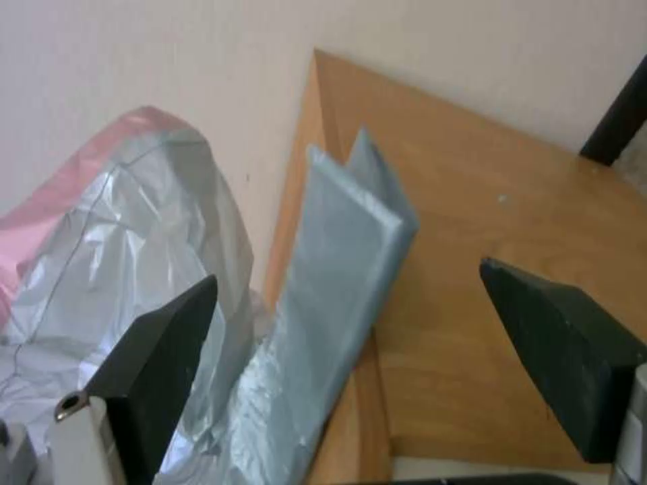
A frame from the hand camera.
How far away from the viewer does the strip at (336, 271) sit in centimeters? Leave out the unit.
Answer: 13.8
Pixel (389, 67) is how far from the camera in centimeters? Leave out the unit.
Answer: 43.8
distance from camera to pixel (167, 55) in centimeters? Leave out the unit.
Answer: 39.6
